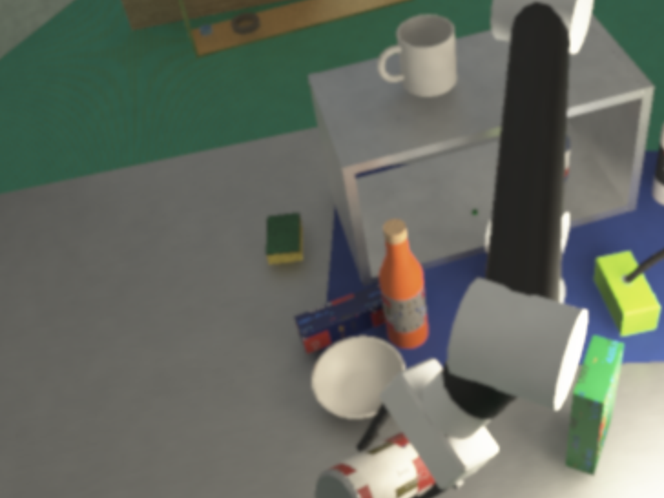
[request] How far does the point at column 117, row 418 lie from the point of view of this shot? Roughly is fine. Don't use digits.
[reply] Four feet.
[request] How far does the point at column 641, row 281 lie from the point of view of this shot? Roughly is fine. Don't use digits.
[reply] Four feet.
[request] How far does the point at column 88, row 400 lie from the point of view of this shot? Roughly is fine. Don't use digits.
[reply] Four feet.
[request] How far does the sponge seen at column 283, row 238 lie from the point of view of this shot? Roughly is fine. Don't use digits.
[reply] Five feet.
